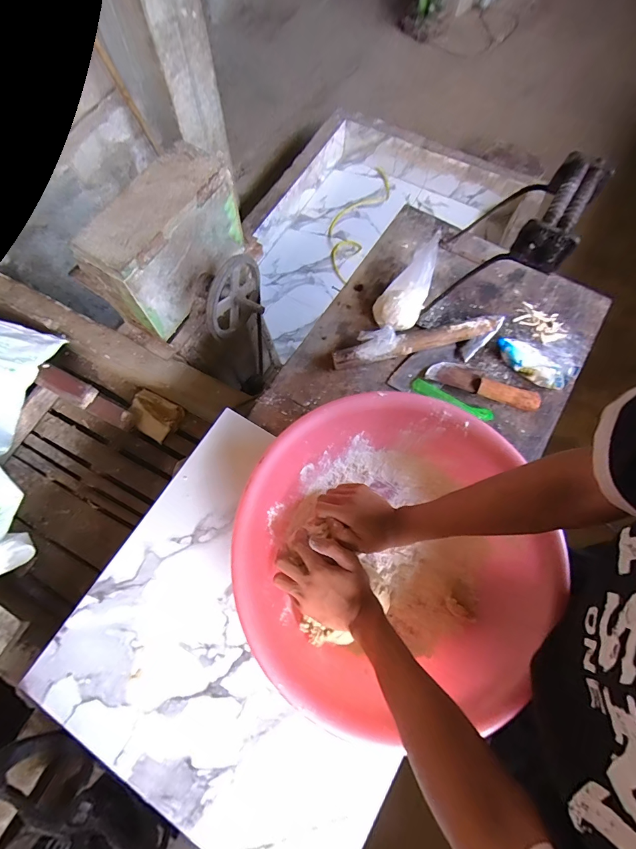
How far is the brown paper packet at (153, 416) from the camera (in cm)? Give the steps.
Opposite edges: (131, 400), (177, 429)
True size ≈ 15.0 cm
Size in the image = sqrt((177 - 131)^2 + (429 - 400)^2) = 54 px
Focal length ≈ 370 px
Distance from the camera = focal length * true size / size in the image = 370 * 15.0 / 54 = 102.8 cm
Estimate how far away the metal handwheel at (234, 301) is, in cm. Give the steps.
Opposite edges: (235, 255), (234, 333)
True size ≈ 18.9 cm
Size in the image = sqrt((235 - 234)^2 + (333 - 255)^2) = 78 px
Distance from the camera = focal length * true size / size in the image = 370 * 18.9 / 78 = 89.7 cm
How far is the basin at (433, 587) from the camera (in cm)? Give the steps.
Opposite edges: (398, 391), (398, 747)
True size ≈ 50.6 cm
Size in the image = 747 - 391 = 356 px
Distance from the camera = focal length * true size / size in the image = 370 * 50.6 / 356 = 52.6 cm
